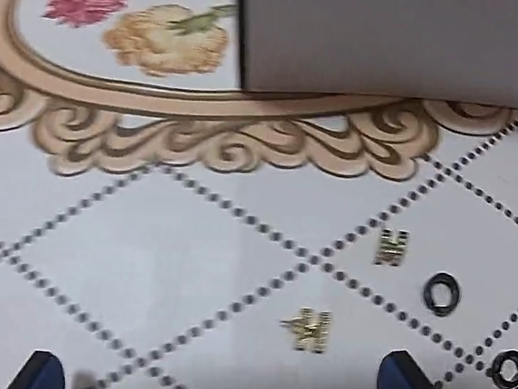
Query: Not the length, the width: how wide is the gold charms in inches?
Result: About 0.6 in
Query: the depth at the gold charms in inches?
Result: About 5.2 in
